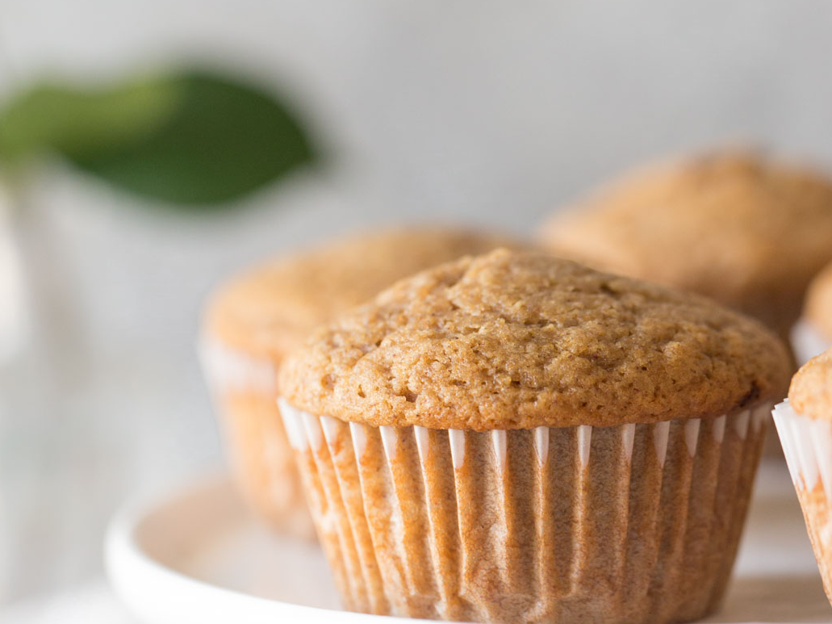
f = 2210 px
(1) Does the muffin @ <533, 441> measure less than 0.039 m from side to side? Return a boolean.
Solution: False
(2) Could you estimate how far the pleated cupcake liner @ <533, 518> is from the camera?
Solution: 0.295 m.
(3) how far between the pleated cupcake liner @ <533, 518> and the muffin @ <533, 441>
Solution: 0.011 m.
